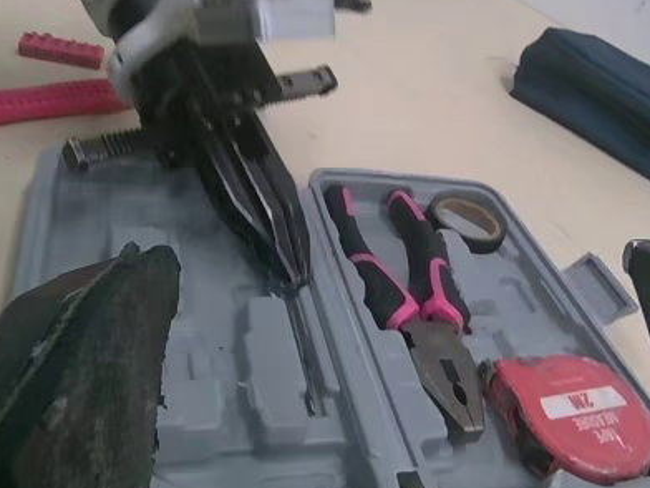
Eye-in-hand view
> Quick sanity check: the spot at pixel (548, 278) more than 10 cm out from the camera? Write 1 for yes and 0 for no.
1
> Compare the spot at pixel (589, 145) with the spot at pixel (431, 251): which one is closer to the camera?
the spot at pixel (431, 251)
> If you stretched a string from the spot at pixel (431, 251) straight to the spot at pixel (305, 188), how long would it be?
7.1 cm
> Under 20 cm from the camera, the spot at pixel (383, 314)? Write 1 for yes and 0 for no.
0
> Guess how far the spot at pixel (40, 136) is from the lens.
33.1 cm
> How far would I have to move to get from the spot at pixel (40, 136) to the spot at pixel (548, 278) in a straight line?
26.7 cm
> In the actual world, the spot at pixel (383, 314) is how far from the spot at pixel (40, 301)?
20.3 cm
